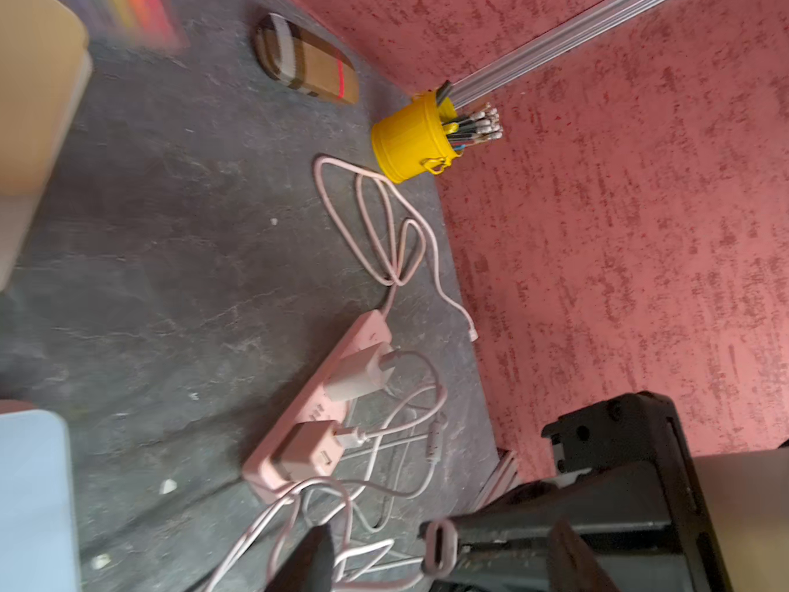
The gripper is lined up with the plug at (438,546) once it moves 0.0 cm left and 2.1 cm down.
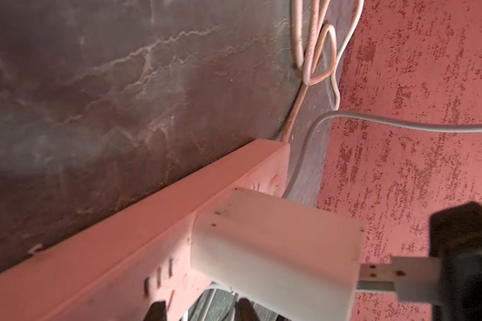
The gripper is lined up with the pink power strip at (41,297) once it moves 4.1 cm left and 2.4 cm up.
